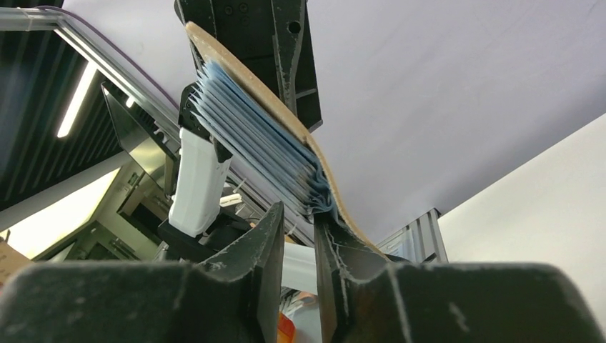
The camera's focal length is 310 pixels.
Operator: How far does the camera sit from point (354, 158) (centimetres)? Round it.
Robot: It's 69 centimetres away.
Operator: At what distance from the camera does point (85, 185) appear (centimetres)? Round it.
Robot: Maybe 403 centimetres.
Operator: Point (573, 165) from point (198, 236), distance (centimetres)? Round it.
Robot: Just about 58 centimetres.
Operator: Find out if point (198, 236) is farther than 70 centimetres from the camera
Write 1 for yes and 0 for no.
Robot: 0
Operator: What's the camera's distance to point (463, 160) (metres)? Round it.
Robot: Around 0.63 metres.
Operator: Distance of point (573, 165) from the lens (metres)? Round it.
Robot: 0.47 metres.
